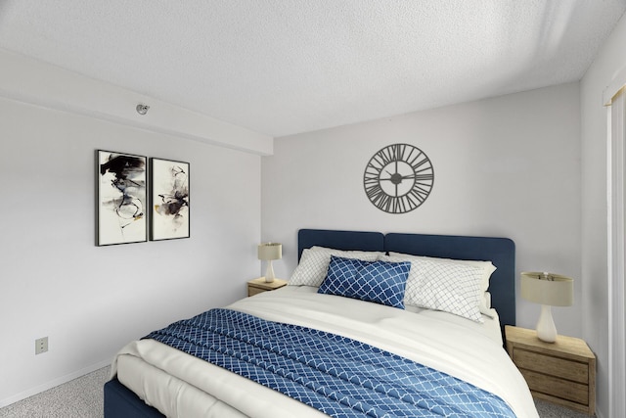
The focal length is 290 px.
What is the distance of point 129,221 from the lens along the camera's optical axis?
271 centimetres

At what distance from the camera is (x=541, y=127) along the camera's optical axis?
244 centimetres

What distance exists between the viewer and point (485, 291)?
2494mm

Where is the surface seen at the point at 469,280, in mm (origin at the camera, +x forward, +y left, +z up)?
(2268, -1207, -549)

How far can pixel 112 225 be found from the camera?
260 cm

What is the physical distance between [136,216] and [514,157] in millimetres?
3435

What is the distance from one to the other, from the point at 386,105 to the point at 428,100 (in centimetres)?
38

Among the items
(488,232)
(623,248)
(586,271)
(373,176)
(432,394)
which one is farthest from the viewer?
(373,176)

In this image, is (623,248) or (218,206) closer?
(623,248)

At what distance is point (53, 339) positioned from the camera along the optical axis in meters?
2.30

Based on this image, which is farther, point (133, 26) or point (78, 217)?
point (78, 217)

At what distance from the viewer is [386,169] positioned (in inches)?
124

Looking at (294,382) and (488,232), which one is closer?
(294,382)

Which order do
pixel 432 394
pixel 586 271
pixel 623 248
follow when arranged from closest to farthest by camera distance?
pixel 432 394
pixel 623 248
pixel 586 271

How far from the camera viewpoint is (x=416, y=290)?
2.34m

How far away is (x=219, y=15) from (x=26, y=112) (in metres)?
1.75

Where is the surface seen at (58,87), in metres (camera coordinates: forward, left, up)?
(2.09, 1.81, 0.86)

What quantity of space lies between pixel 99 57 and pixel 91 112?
0.55 m

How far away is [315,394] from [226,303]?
8.82 ft

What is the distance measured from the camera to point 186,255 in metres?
3.24

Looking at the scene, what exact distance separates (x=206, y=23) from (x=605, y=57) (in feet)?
7.72

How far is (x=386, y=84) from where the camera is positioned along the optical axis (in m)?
2.38

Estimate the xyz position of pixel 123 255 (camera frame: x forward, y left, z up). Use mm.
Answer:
(2723, 1748, -425)
